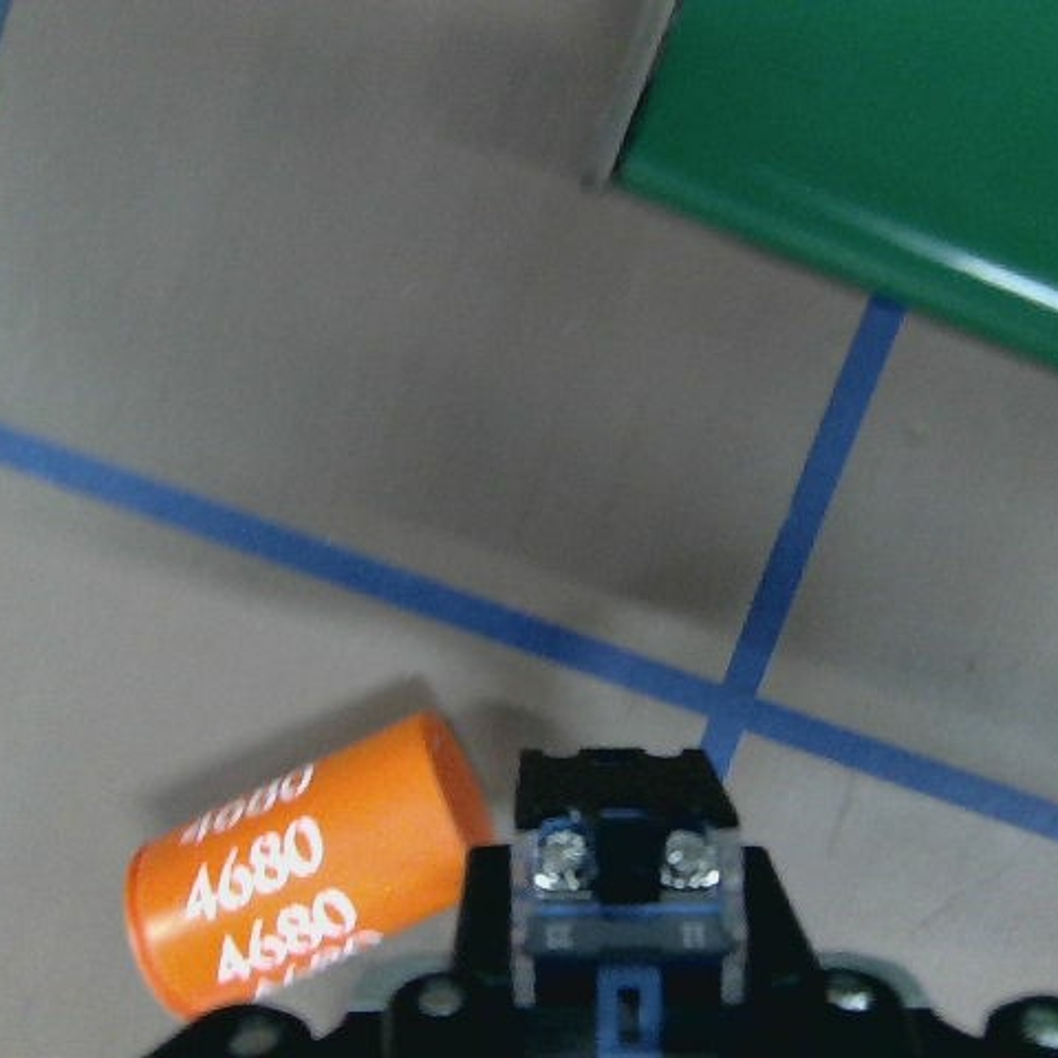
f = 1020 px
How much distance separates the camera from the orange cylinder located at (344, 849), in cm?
The orange cylinder located at (344, 849) sits about 23.0 cm away.
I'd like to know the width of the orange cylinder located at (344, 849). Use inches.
Maybe 1.7 in.
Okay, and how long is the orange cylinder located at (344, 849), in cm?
Approximately 8.6 cm.
